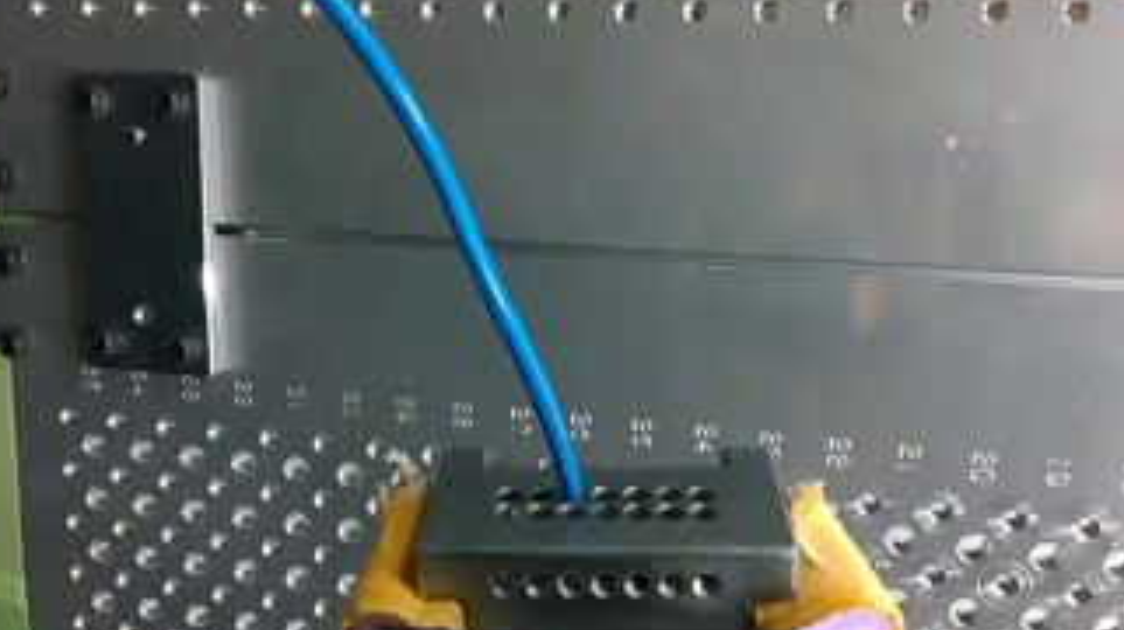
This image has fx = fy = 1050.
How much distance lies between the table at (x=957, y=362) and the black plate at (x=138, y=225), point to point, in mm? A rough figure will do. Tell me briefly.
It's about 266 millimeters.

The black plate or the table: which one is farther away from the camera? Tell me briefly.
The black plate, I'd say.

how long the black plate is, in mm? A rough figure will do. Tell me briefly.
98 millimeters, roughly.

